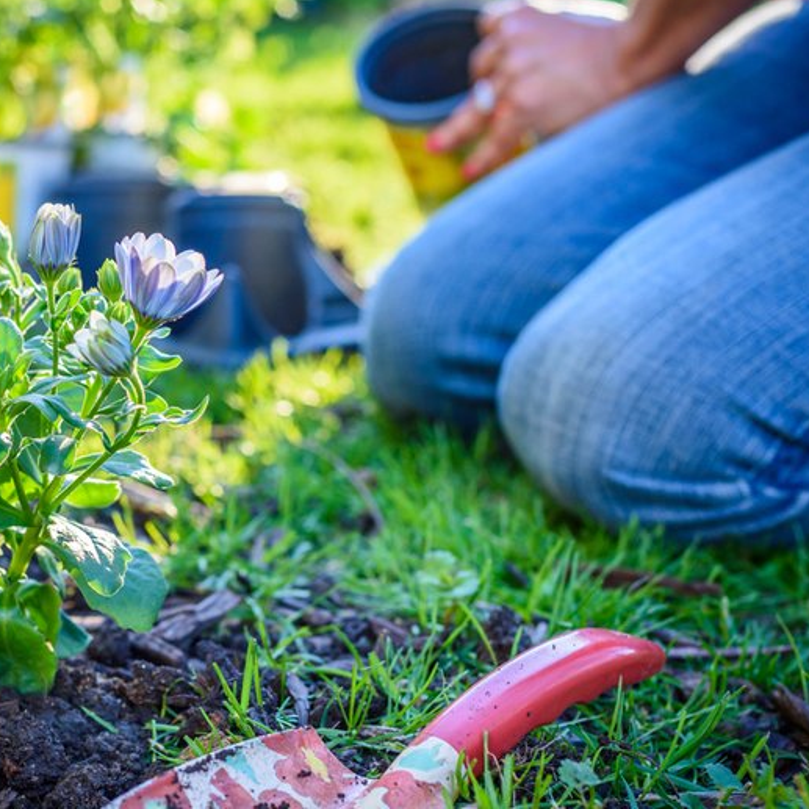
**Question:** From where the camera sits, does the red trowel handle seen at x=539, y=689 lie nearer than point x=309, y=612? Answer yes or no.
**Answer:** Yes

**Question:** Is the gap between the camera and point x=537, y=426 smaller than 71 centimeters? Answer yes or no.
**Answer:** No

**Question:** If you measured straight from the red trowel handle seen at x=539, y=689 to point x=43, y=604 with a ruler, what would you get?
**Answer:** Around 204 millimeters

